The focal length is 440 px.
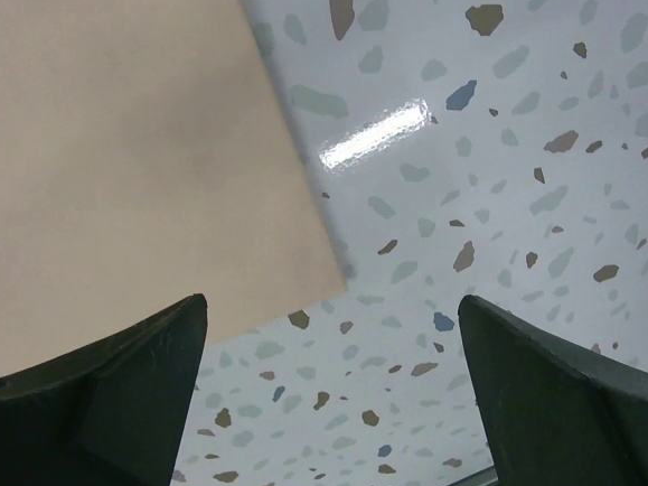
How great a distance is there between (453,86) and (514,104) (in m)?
0.04

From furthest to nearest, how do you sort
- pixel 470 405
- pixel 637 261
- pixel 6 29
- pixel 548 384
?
pixel 470 405, pixel 637 261, pixel 6 29, pixel 548 384

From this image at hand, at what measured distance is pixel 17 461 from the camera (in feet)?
0.20

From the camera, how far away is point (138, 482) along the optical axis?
0.10 metres

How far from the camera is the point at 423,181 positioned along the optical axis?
0.841 feet

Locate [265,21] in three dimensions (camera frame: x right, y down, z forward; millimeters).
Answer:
(-27, -103, 208)

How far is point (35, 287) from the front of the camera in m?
0.25

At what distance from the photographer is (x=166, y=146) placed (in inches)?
8.93

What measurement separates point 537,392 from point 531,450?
0.01 meters

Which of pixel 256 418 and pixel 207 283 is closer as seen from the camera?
pixel 207 283

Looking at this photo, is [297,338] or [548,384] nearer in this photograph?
[548,384]

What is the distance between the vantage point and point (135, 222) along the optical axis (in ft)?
0.80

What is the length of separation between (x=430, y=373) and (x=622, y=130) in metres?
0.21

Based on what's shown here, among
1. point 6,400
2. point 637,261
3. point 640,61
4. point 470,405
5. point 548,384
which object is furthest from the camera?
point 470,405

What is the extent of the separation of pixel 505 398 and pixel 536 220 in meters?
0.20

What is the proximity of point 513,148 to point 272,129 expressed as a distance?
139 millimetres

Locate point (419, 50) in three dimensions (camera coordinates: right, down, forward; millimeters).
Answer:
(48, -97, 222)

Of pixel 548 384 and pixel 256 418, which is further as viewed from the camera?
pixel 256 418

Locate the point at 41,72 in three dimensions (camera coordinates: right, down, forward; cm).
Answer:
(-12.9, -7.8, 20.4)

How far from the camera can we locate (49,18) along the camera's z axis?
0.20 meters

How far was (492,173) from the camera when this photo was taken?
0.26 meters

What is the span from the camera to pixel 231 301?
0.28 metres
